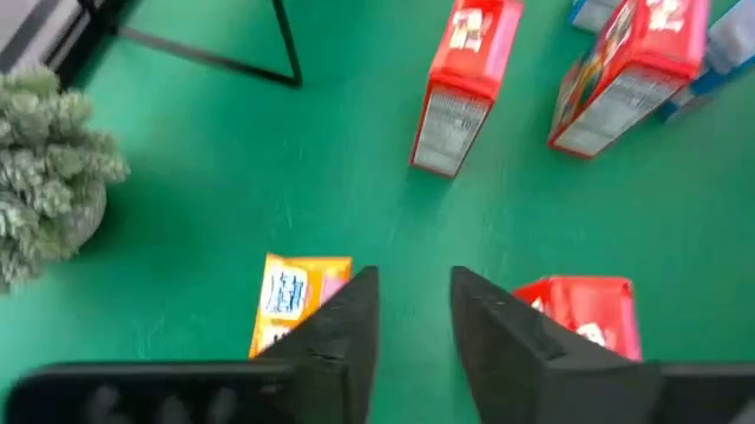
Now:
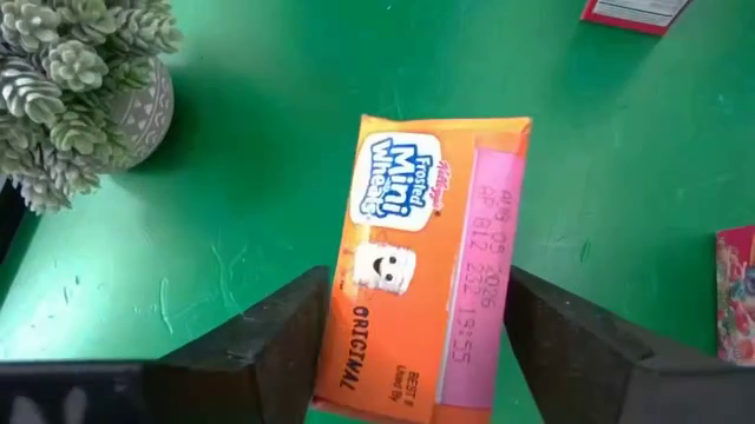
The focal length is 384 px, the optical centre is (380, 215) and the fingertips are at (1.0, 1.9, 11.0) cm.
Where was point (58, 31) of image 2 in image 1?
[42, 174]
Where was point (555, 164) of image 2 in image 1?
[395, 260]
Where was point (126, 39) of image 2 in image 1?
[88, 174]
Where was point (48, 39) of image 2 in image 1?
[37, 183]
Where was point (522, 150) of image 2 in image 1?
[345, 278]
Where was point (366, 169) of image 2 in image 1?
[269, 287]
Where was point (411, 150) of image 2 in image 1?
[292, 278]
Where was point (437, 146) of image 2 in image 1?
[305, 276]
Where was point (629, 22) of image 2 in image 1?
[434, 170]
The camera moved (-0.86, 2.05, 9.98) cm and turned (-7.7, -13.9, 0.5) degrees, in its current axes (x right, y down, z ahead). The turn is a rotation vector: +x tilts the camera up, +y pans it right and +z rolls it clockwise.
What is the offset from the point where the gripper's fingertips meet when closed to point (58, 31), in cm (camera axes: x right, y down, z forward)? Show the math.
Match in image 1: (42, 174)
Lens distortion: small
Without the rotation = (42, 174) rotated by (7.7, 13.9, -0.5) degrees = (175, 133)
Disparity in x = 175 - 58 = 117 px
Pixels from centre = 175 - 380 = -205 px
Depth = (focal length * move right - pixels from centre * move ahead) / disparity = (384 * (-0.86) - (-205) * 9.98) / 117 = (-330.24 - (-2045.9)) / 117 = 1715.66 / 117 = 14.7 cm
Right of the camera: about -12.5 cm
Down from the camera: about -7.2 cm
Offset = (right, down, depth) - fingertips = (-12.5, -7.2, 14.7) - (1.0, 1.9, 11.0) = (-13.5, -9.1, 3.7) cm
Would closing now pinch that exact spot? no
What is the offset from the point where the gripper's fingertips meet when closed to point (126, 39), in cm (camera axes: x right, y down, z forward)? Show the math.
Match in image 1: (88, 174)
Lens distortion: small
Without the rotation = (88, 174) rotated by (7.7, 13.9, -0.5) degrees = (209, 132)
Disparity in y = 132 - 39 = 93 px
Pixels from centre = 132 - 215 = -83 px
Depth = (focal length * move down - pixels from centre * move ahead) / disparity = (384 * 2.05 - (-83) * 9.98) / 93 = (787.2 - (-828.34)) / 93 = 1615.54 / 93 = 17.4 cm
Right of the camera: about -11.7 cm
Down from the camera: about -8.1 cm
Offset = (right, down, depth) - fingertips = (-11.7, -8.1, 17.4) - (1.0, 1.9, 11.0) = (-12.7, -10.0, 6.4) cm
Would closing now pinch that exact spot? no
